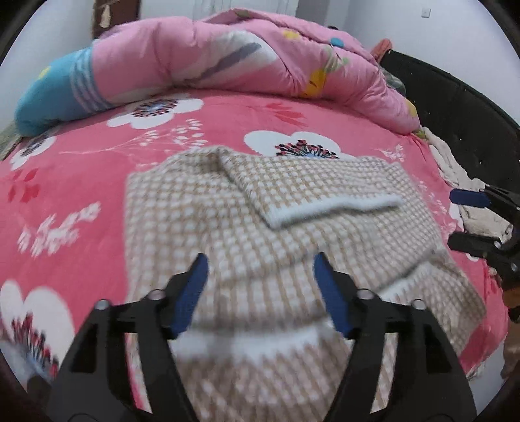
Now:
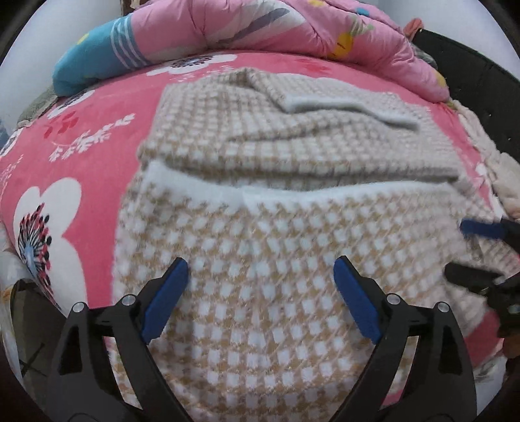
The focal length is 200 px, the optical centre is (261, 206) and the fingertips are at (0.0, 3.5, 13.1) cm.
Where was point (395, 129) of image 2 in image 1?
[375, 216]
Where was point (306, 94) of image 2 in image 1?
[290, 194]
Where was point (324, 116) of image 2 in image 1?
[312, 236]
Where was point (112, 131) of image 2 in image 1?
[79, 227]
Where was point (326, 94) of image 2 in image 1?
[310, 189]
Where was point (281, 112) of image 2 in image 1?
[265, 226]
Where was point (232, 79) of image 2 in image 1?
[203, 161]
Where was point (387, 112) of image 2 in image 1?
[370, 196]
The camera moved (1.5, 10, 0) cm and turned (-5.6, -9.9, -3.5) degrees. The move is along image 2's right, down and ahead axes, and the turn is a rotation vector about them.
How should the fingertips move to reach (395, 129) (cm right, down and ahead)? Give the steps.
In image 1: (375, 216)
Lens distortion: too large to triangulate
Estimated depth: about 19.7 cm
Right of the camera: about 16.8 cm
Down from the camera: about -9.7 cm
Offset = (right, down, depth) - fingertips = (16.8, -9.7, 19.7) - (0.0, 3.5, 13.1) = (16.8, -13.2, 6.6) cm
Between the fingers? no
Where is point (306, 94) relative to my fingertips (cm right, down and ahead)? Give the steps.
In image 1: (290, 194)
Lens distortion: too large to triangulate
Estimated depth: about 19.6 cm
Right of the camera: about 5.1 cm
Down from the camera: about -12.7 cm
Offset = (right, down, depth) - fingertips = (5.1, -12.7, 19.6) - (0.0, 3.5, 13.1) = (5.1, -16.2, 6.5) cm
Between the fingers? no
